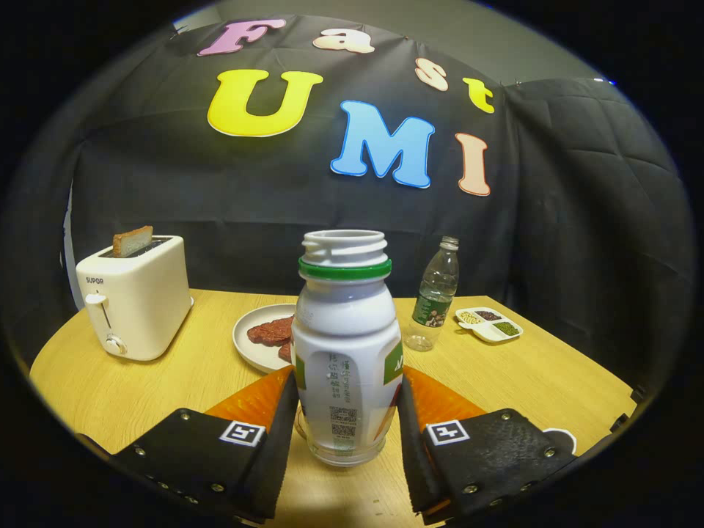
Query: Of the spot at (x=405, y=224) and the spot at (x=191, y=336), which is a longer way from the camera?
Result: The spot at (x=405, y=224)
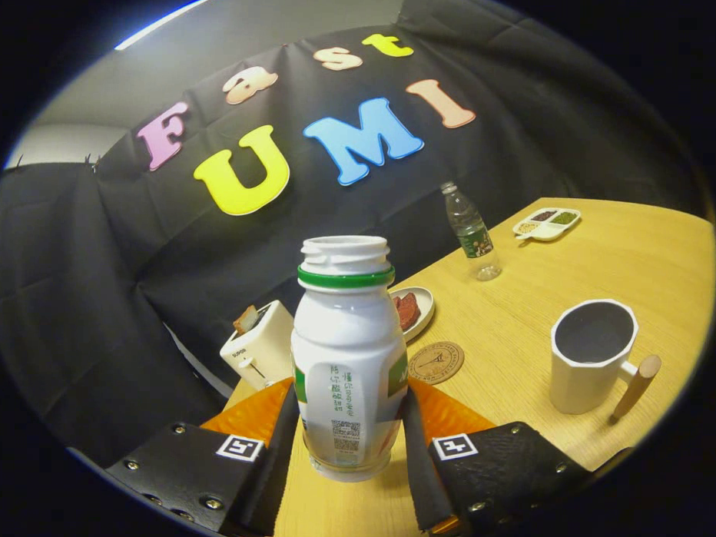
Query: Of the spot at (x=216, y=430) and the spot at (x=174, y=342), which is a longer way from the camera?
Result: The spot at (x=174, y=342)
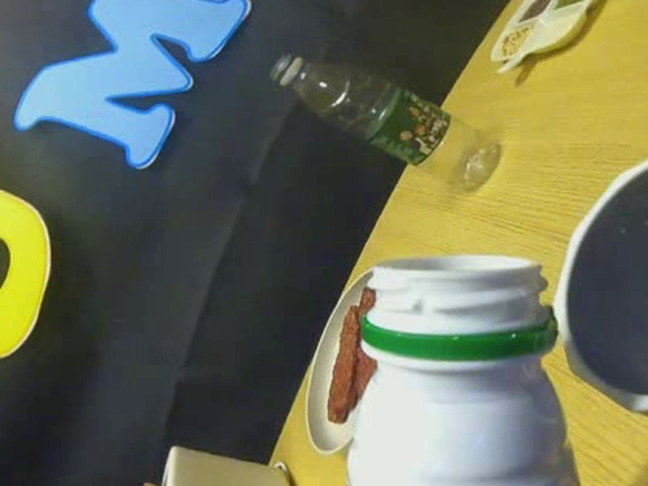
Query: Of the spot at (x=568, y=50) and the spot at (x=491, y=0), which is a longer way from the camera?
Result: The spot at (x=491, y=0)
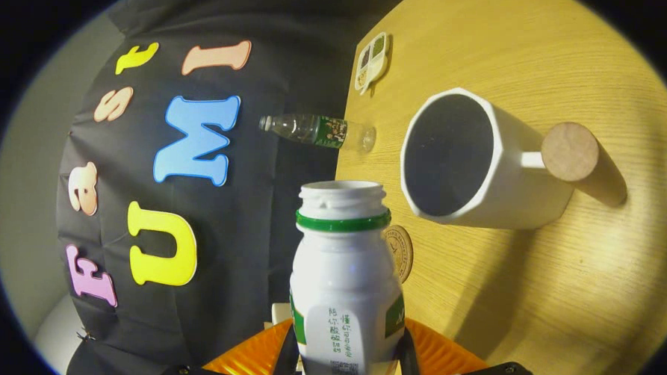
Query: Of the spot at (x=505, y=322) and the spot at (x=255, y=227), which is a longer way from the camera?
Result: The spot at (x=255, y=227)
